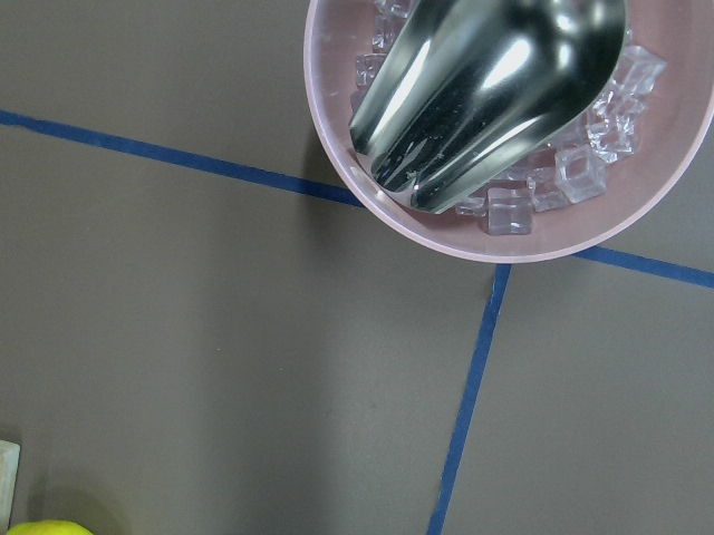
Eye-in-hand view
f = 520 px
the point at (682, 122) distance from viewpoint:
268 millimetres.
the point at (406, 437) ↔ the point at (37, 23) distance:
385 millimetres.
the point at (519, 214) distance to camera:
301 millimetres.
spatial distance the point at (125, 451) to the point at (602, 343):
349 millimetres.
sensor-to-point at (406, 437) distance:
367 millimetres.
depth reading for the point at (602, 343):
354 millimetres.
